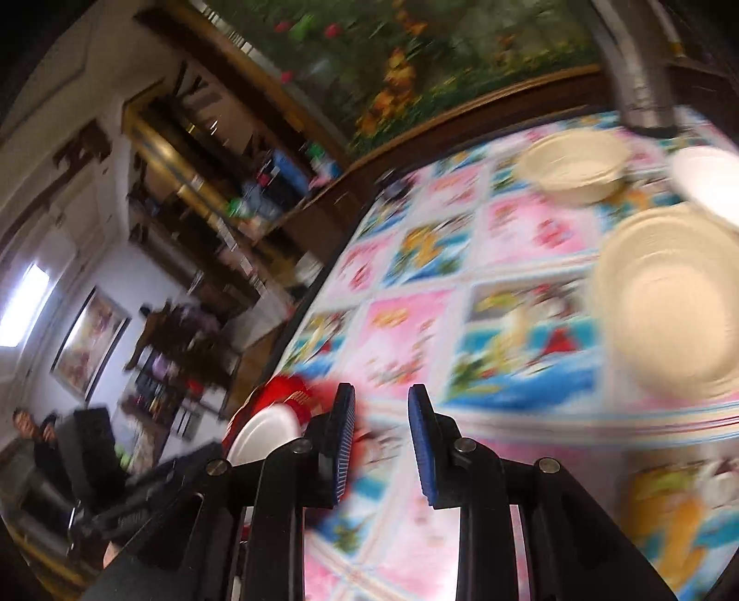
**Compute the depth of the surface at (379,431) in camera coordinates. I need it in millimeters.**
247 mm

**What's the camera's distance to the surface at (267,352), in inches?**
46.6 in

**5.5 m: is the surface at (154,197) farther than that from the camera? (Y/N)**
N

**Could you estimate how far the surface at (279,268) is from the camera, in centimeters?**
233.2 cm

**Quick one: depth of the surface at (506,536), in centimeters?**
4.3 cm

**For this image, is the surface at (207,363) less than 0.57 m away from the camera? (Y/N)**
N

